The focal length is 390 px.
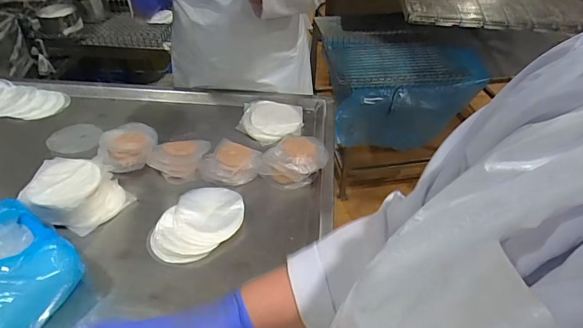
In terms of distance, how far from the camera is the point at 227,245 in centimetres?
69.7

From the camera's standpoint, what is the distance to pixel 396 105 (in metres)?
1.501

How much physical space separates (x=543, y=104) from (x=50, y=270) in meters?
0.643

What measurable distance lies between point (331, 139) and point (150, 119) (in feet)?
1.651

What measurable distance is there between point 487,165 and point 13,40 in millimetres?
1747

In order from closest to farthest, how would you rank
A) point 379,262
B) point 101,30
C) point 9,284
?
point 379,262, point 9,284, point 101,30

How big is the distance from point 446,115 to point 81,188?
137.1cm

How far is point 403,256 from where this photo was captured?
9.29 inches

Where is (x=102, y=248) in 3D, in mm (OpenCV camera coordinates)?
(-346, 154, 707)

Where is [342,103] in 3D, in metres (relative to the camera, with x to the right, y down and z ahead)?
(0.192, -0.229, 1.451)

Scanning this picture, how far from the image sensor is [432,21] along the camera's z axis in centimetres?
104.3

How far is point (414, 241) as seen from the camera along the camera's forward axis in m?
0.237

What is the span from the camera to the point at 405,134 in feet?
5.280

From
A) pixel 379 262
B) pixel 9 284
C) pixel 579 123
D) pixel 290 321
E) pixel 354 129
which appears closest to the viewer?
pixel 579 123

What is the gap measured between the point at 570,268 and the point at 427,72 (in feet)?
5.092

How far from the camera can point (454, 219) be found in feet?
0.719

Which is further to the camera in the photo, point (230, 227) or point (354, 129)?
point (354, 129)

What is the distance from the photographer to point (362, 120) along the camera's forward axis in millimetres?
1484

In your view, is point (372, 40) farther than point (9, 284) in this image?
Yes

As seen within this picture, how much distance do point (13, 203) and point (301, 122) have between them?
0.623 meters

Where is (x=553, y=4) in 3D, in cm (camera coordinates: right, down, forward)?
(84.0, -51.1, 123.1)

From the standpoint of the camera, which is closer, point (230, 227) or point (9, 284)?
point (9, 284)

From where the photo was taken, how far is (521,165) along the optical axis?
0.209 metres
